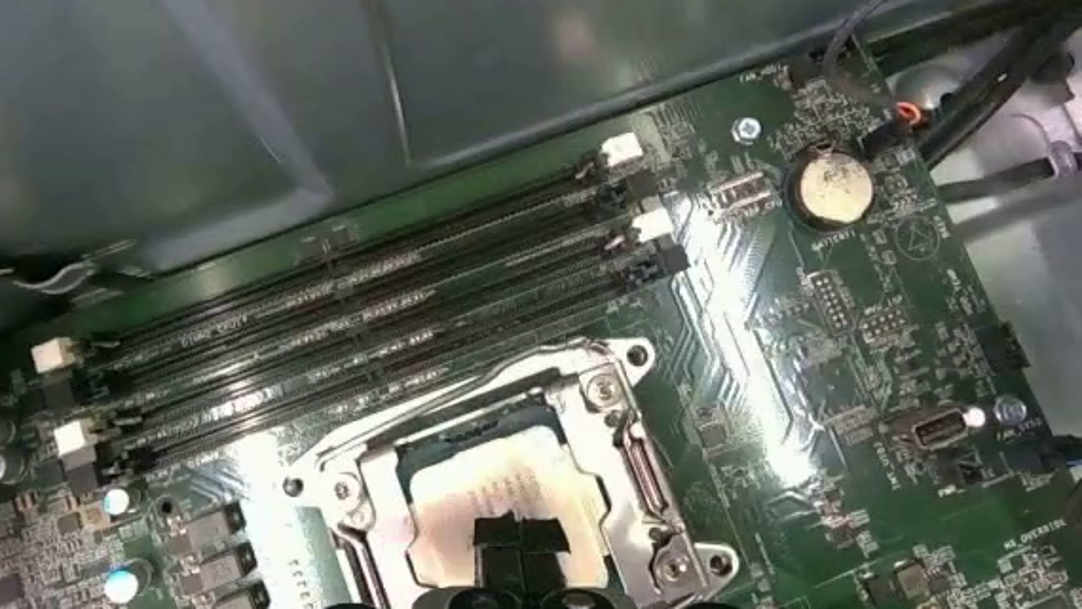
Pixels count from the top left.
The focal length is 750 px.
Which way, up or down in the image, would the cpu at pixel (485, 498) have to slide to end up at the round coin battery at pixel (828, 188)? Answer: Up.
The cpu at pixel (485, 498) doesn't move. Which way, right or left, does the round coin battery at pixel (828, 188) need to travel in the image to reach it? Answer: Left.
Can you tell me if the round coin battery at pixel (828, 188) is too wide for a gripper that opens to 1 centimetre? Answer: Yes.
